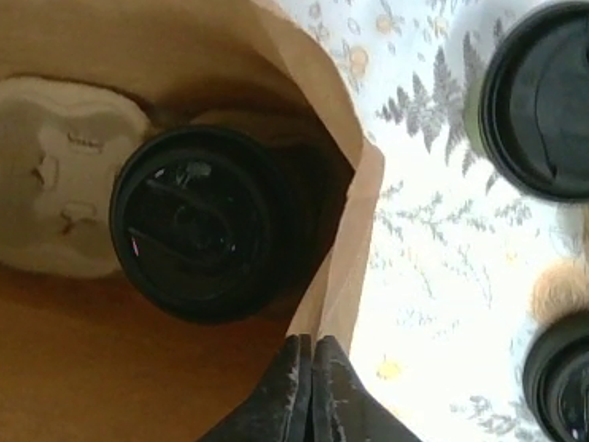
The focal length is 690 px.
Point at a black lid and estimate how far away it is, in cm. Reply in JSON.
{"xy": [578, 110], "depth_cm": 29.6}
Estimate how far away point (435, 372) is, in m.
0.45
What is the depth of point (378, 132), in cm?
41.7
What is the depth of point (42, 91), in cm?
36.2
